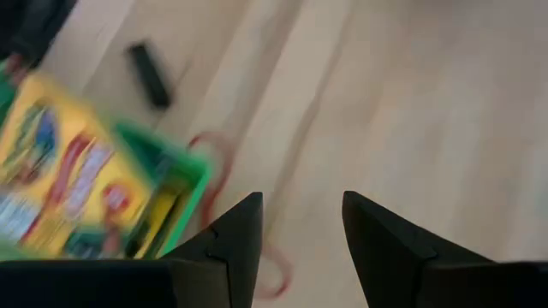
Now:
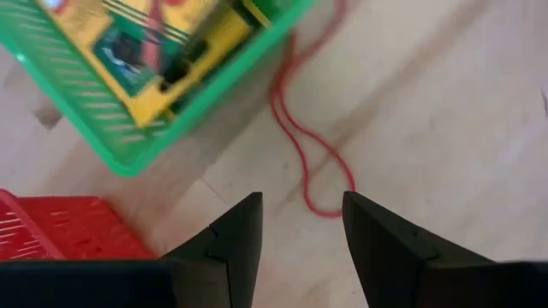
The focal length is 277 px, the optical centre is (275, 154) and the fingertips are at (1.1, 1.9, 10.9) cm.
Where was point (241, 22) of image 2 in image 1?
[170, 198]
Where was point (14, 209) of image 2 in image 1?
out of view
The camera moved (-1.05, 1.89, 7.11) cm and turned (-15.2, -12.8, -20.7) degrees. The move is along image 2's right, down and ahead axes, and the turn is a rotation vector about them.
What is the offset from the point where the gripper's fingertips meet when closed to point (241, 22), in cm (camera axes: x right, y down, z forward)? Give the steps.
In image 1: (170, 198)
Lens distortion: small
With the camera's turn undone = (170, 198) rotated by (15.2, 12.8, 20.7) degrees = (239, 98)
Shift in y = 98 - 22 = 76 px
Pixels from centre = 98 - 154 = -56 px
Depth = (focal length * move down - pixels from centre * move ahead) / shift = (277 * 1.89 - (-56) * 7.11) / 76 = (523.53 - (-398.16)) / 76 = 921.69 / 76 = 12.1 cm
Right of the camera = (x - centre x) * depth / focal length = (241 - 275) * 12.1 / 277 = -1.5 cm
Down from the camera = (y - centre y) * depth / focal length = (22 - 154) * 12.1 / 277 = -5.8 cm
Offset = (right, down, depth) - fingertips = (-1.5, -5.8, 12.1) - (1.1, 1.9, 10.9) = (-2.6, -7.7, 1.2) cm
Between the fingers? no
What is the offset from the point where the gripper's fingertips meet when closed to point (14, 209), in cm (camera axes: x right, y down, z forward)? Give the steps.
In image 1: out of view, so can't triangulate
Depth by eye ~ 12.4 cm
Right of the camera = (x - centre x) * depth / focal length = (14 - 275) * 12.4 / 277 = -11.7 cm
Down from the camera = (y - centre y) * depth / focal length = (209 - 154) * 12.4 / 277 = 2.5 cm
Offset = (right, down, depth) - fingertips = (-11.7, 2.5, 12.4) - (1.1, 1.9, 10.9) = (-12.8, 0.6, 1.5) cm
Between the fingers? no
